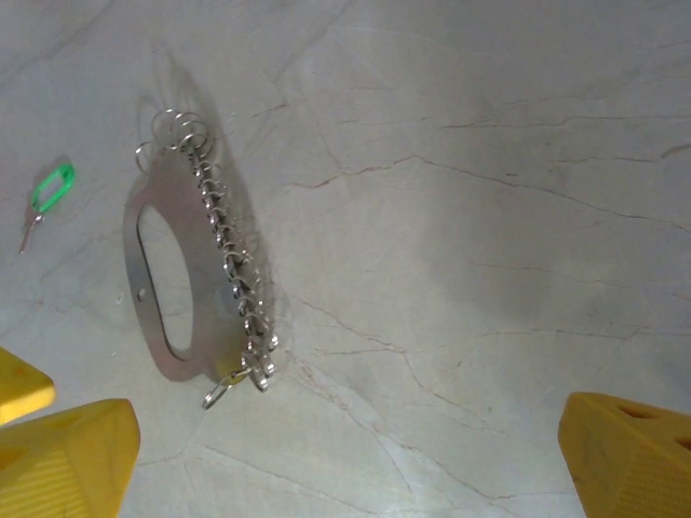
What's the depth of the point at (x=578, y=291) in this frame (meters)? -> approx. 0.154 meters
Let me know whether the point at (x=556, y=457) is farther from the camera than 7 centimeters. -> yes
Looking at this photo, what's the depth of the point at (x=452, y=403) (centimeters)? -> approx. 16.9 centimeters
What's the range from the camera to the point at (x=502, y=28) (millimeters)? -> approx. 180 millimeters
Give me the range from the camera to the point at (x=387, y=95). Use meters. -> approx. 0.201 meters
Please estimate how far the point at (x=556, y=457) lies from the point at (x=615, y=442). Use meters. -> approx. 0.088 meters
